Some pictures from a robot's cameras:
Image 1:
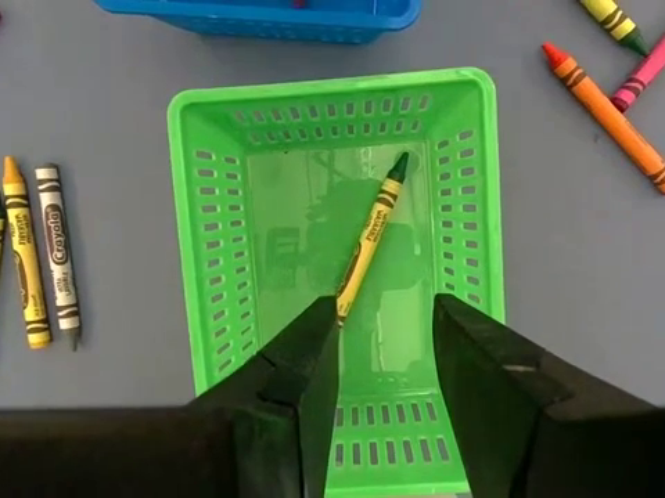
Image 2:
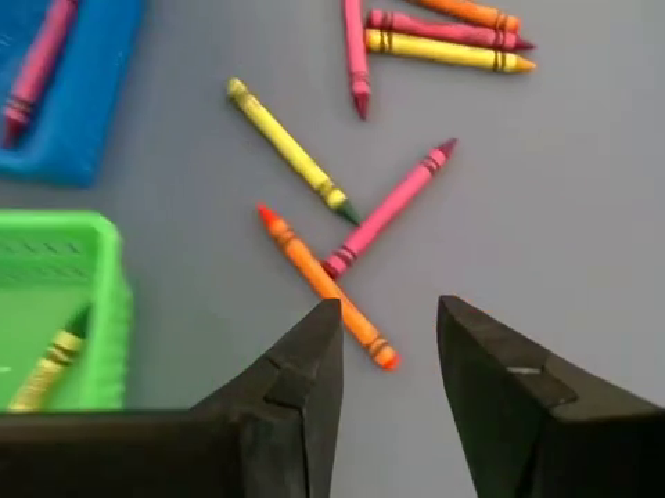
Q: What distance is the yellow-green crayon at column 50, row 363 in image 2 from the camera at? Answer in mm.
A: Somewhere near 173 millimetres.
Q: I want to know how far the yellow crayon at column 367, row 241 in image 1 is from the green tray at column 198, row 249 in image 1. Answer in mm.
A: roughly 77 millimetres
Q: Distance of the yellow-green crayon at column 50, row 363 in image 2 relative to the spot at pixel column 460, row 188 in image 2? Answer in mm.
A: Approximately 190 millimetres.
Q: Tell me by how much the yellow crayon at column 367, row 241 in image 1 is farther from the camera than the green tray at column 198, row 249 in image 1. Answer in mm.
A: 42 millimetres behind.
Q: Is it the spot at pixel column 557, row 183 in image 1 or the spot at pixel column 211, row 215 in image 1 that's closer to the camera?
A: Pretty sure it's the spot at pixel column 211, row 215 in image 1.
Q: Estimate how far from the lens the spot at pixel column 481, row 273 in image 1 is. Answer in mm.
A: Depth: 160 millimetres.
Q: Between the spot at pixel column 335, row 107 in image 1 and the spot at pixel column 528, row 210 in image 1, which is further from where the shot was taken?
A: I think the spot at pixel column 528, row 210 in image 1.
